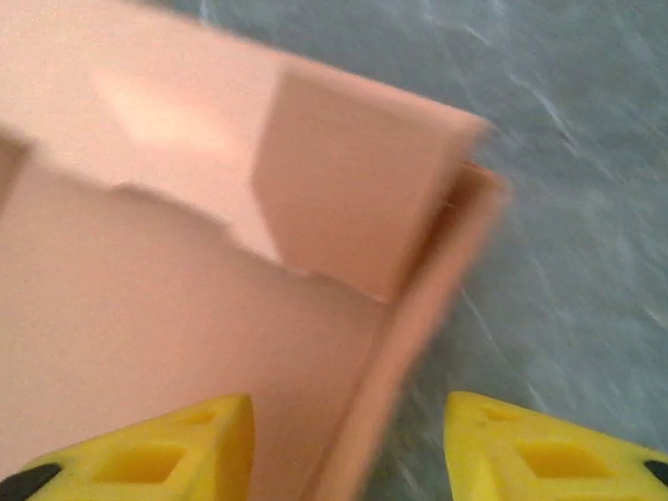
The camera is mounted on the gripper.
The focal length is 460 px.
the spot at (642, 124) camera distance (mm): 98
the spot at (384, 227) camera depth (mm): 71
camera range to the spot at (194, 408) (mm): 84
Euclidean distance the paper box located at (144, 315) to the spot at (384, 227) (mm): 61
